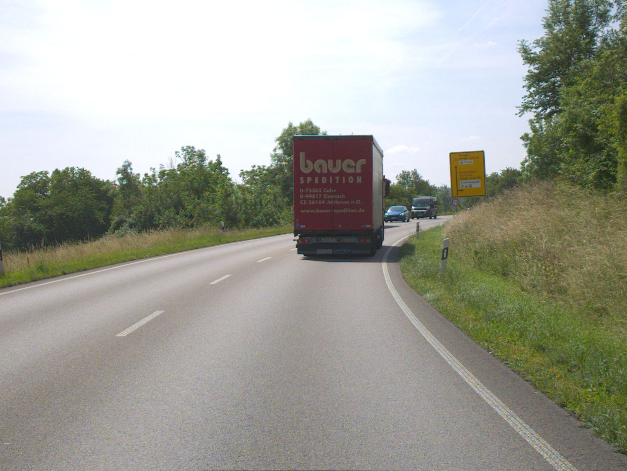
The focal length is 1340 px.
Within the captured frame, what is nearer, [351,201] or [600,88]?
[600,88]

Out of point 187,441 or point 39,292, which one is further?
point 39,292

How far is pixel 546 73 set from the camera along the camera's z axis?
41.6m

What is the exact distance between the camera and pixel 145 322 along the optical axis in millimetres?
18398

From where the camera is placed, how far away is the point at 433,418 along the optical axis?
397 inches

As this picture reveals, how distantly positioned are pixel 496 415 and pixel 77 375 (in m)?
4.19

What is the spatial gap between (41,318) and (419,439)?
11.0 m

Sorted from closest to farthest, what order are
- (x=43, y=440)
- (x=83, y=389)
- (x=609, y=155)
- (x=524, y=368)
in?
(x=43, y=440)
(x=83, y=389)
(x=524, y=368)
(x=609, y=155)

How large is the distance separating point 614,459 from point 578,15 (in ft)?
114

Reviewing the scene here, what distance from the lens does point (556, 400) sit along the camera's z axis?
11242 mm

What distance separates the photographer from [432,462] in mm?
8304

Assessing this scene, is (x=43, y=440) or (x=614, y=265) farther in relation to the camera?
(x=614, y=265)

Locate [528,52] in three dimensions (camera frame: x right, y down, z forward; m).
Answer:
(6.83, -5.77, 42.75)

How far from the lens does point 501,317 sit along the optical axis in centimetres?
1956

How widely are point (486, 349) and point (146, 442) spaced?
704 cm

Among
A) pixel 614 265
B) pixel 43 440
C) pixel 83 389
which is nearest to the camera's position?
pixel 43 440

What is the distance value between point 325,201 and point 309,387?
30361 mm

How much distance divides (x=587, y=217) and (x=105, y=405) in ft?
73.0

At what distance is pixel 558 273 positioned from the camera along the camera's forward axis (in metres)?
24.2

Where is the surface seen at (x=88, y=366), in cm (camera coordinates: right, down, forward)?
(-223, 128, 1324)

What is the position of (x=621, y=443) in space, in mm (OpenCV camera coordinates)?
(2035, 1365, 8919)

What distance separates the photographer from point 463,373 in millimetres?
13002

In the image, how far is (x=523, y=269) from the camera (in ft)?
100.0
